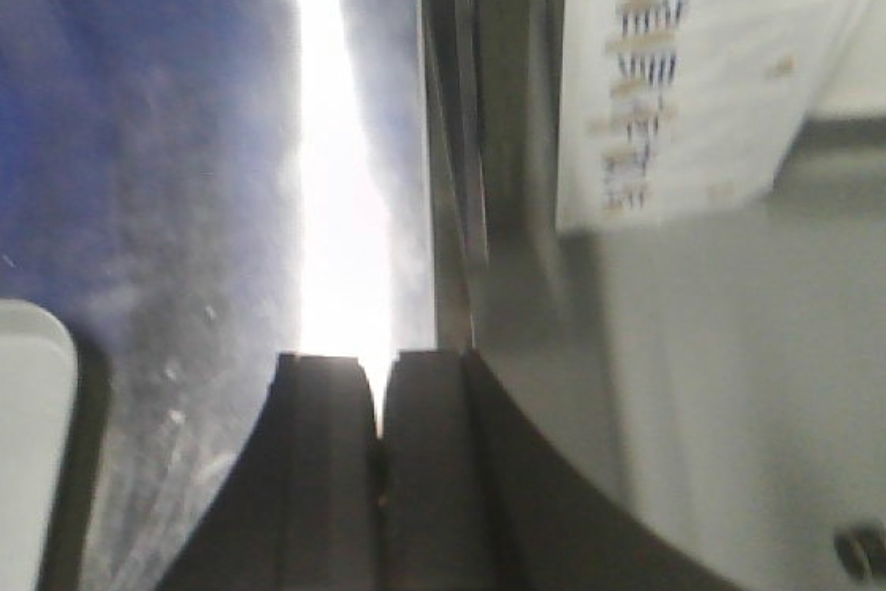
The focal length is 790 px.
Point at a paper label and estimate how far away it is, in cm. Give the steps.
Location: (696, 30)
Endpoints: (563, 35), (842, 35)
Size in the image = 842 − 563 = 279 px
True size ≈ 29.9 cm
Distance from the camera = focal length × true size ÷ size in the image = 790 × 29.9 ÷ 279 = 84.7 cm
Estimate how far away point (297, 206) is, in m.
0.315
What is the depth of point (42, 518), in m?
0.268
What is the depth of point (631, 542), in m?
0.071
